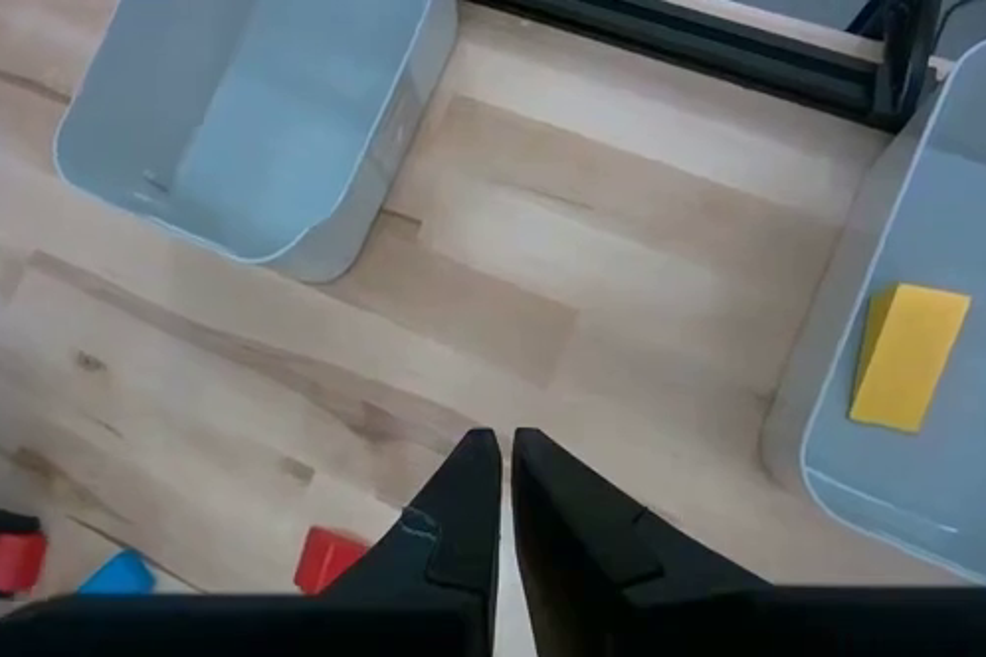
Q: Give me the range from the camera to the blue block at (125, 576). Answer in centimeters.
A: 33.8
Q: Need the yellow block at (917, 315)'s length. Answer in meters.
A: 0.065
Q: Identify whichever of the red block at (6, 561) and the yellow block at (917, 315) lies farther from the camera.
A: red block
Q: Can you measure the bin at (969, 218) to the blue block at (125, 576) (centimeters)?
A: 45.9
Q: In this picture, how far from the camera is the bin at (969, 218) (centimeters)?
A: 30.2
